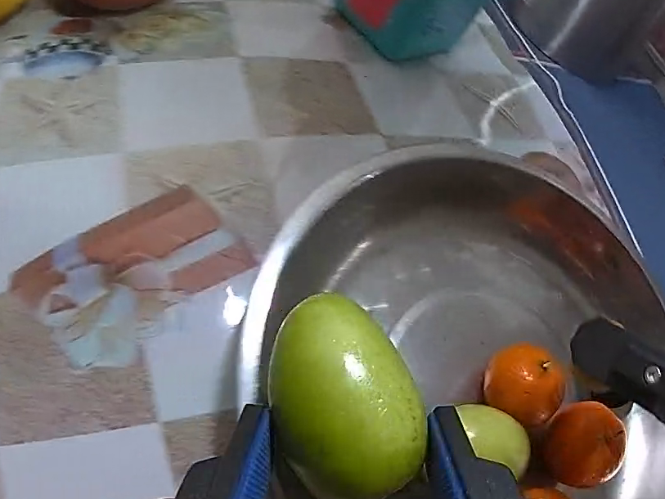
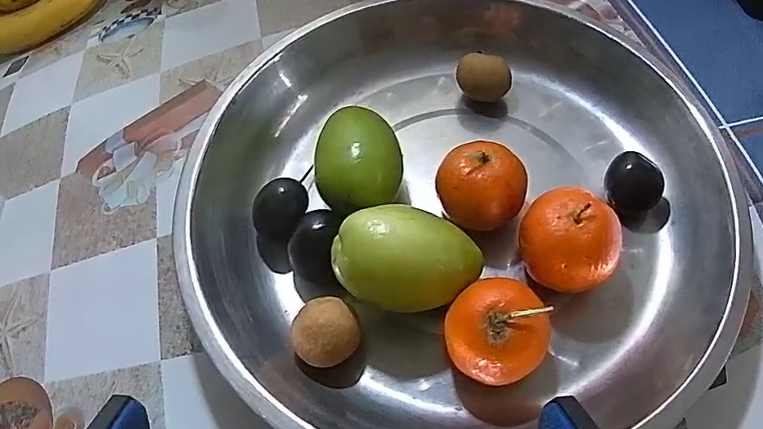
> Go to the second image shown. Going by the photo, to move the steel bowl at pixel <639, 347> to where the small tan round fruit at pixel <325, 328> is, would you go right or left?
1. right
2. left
2
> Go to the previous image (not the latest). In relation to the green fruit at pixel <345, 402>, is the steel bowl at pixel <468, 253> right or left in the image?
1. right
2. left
1
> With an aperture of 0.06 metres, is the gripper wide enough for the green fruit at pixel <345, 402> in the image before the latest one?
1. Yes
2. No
1
